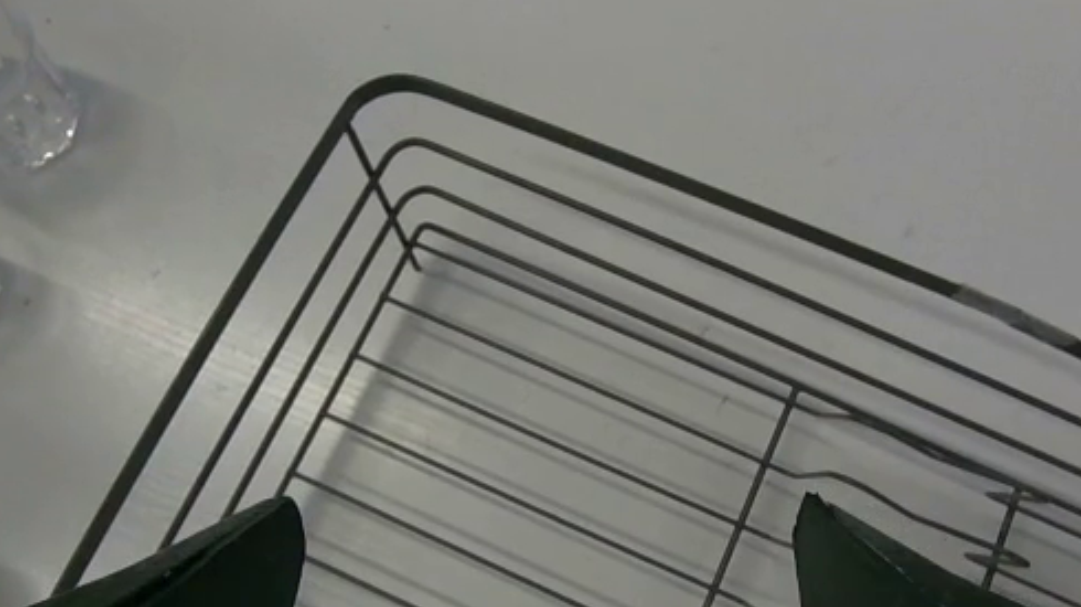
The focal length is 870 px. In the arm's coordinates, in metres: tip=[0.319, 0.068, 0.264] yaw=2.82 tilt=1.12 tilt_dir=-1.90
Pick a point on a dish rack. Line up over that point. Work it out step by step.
Dish rack: at (546, 376)
Spot straight below the gripper: (563, 586)
Offset right in the picture ≈ -0.010 m
Offset up in the picture ≈ 0.099 m
Picture right, in the arm's axes = (cos(yaw), sin(yaw)) = (cos(2.82), sin(2.82)) = (-0.949, 0.316)
Picture up, in the arm's axes = (-sin(yaw), cos(yaw)) = (-0.316, -0.949)
Move = offset right · picture right + offset up · picture up = -0.010 · (-0.949, 0.316) + 0.099 · (-0.316, -0.949) = (-0.022, -0.097) m
Goal = tip + move = (0.319, 0.068) + (-0.022, -0.097) = (0.297, -0.029) m
Length of the move = √((-0.022)² + (-0.097)²) = 0.099 m
Lined up to begin with (within 0.02 m)? 0.099 ≥ 0.02, so no
